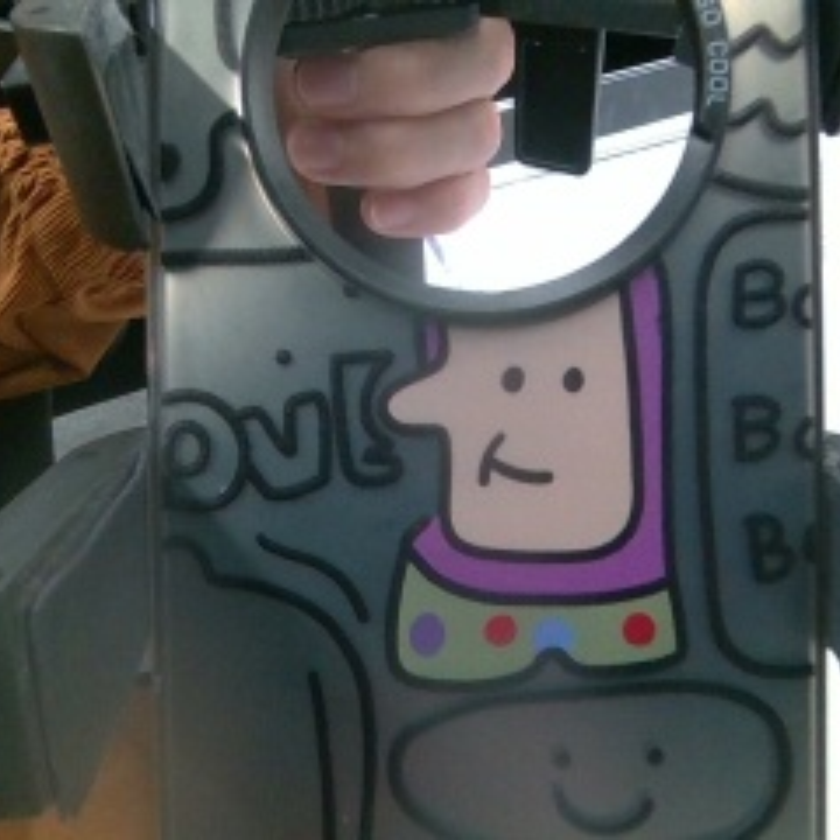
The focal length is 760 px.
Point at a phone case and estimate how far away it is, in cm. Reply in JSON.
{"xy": [488, 565], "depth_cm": 7.6}
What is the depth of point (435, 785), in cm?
7.8
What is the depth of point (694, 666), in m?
0.076
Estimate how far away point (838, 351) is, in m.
0.282
